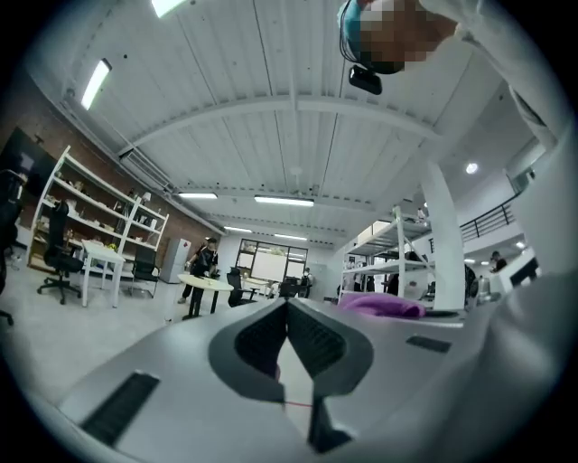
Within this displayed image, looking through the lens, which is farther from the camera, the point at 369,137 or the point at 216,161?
the point at 216,161

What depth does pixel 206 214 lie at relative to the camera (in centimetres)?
494.6

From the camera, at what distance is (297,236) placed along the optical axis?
16.395 ft

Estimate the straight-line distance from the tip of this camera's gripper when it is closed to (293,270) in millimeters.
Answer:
5247

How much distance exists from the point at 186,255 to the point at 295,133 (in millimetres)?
4735

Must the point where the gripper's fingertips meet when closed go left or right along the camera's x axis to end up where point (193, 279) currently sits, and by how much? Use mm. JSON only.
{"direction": "left", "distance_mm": 1560}

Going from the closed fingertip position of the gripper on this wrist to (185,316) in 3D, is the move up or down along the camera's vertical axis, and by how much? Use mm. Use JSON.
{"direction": "down", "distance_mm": 1442}

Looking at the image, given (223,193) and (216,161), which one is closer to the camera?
(216,161)

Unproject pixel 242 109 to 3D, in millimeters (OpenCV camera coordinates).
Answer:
(-488, -1296, 1132)

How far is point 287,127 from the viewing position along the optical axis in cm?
149.0

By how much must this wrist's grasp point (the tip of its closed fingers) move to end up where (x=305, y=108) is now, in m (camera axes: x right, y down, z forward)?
(0.163, -1.251, 0.957)

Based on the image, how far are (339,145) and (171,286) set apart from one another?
5251 millimetres

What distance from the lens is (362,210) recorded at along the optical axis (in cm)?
267.9

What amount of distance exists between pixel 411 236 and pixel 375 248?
78.9 centimetres

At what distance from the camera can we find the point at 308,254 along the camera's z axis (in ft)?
17.516

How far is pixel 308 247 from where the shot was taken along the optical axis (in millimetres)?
5399

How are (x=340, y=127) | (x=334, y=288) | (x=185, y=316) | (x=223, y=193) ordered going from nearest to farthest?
(x=340, y=127) < (x=185, y=316) < (x=223, y=193) < (x=334, y=288)

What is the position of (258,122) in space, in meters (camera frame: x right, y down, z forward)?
(-0.378, -1.392, 1.457)

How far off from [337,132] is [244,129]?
48.62 inches

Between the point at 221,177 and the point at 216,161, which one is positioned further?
the point at 221,177

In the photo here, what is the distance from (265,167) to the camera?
2.278m

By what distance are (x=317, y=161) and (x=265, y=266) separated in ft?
14.240

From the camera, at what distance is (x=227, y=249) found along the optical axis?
5321mm

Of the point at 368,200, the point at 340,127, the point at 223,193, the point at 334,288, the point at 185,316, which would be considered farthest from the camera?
the point at 334,288

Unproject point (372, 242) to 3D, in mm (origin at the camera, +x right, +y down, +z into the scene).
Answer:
(1344, 187, 1971)

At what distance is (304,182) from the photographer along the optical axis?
2.515 m

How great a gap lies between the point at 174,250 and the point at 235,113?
14.000 ft
